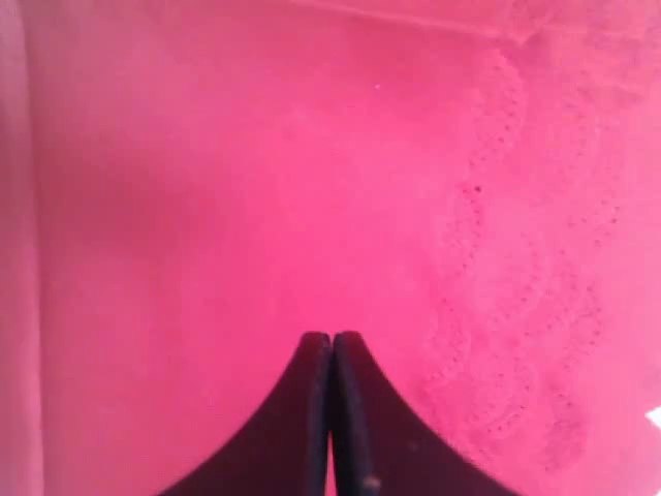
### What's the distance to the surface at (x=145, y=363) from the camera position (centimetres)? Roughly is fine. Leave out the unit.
20

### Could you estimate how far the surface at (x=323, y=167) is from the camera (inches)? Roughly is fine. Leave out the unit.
6

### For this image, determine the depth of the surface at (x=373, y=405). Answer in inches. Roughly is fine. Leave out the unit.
3

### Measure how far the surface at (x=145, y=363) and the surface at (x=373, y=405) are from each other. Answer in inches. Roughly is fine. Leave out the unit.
6

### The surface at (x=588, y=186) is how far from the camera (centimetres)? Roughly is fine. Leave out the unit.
13

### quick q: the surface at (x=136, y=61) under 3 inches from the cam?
no

